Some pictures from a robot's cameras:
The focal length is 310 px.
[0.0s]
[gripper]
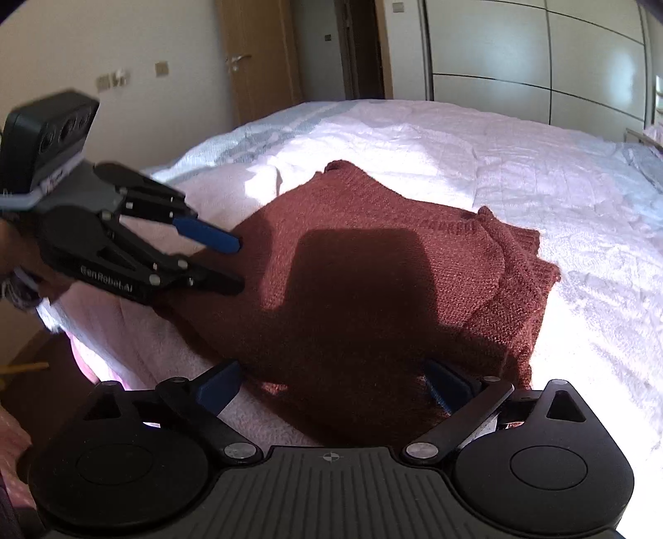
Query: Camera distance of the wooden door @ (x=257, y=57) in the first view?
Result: Around 1.590 m.
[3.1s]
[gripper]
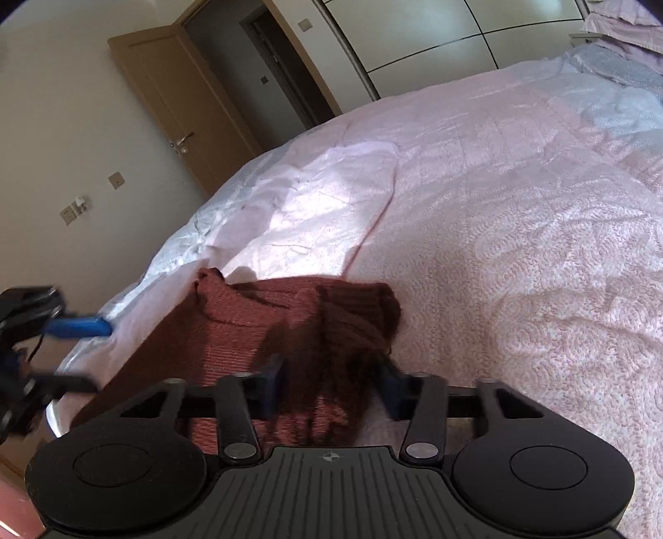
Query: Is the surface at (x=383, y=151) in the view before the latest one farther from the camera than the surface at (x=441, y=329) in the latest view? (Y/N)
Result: Y.
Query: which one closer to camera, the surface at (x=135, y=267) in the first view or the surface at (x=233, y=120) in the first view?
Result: The surface at (x=135, y=267) in the first view.
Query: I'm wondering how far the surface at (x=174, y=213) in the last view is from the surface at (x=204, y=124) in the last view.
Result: Around 0.672 m.
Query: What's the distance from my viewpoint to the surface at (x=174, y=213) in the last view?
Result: Around 1.689 m.
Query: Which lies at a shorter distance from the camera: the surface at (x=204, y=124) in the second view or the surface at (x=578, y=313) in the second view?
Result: The surface at (x=578, y=313) in the second view.
